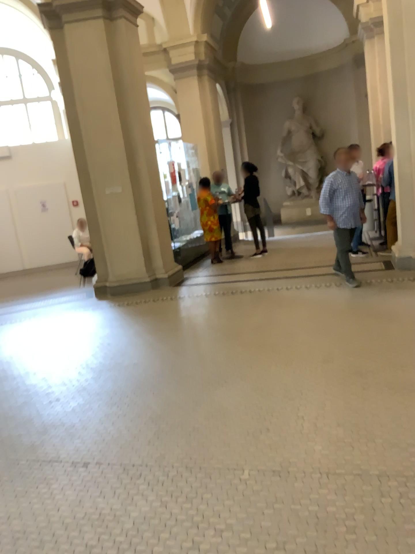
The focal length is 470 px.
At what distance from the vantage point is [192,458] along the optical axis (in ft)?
8.46

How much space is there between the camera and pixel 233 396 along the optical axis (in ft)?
10.8

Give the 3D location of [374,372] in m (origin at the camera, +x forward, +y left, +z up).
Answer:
(3.33, -1.18, -0.69)

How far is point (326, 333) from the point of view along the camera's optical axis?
4262 millimetres

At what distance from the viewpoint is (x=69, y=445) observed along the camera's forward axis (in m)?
2.92

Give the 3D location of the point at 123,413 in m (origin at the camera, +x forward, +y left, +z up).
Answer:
(3.25, 0.59, -0.96)

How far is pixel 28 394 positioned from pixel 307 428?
7.63 feet

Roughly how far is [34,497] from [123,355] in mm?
2032

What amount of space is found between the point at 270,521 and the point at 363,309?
312 centimetres

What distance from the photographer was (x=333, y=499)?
2.11 m

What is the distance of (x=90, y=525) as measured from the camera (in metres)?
2.17

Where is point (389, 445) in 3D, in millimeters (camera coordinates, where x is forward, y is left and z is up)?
(2449, -950, -895)

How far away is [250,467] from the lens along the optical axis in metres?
2.43

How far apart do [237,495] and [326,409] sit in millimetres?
935

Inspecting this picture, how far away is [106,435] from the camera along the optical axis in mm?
2988

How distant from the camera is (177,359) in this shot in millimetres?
4148
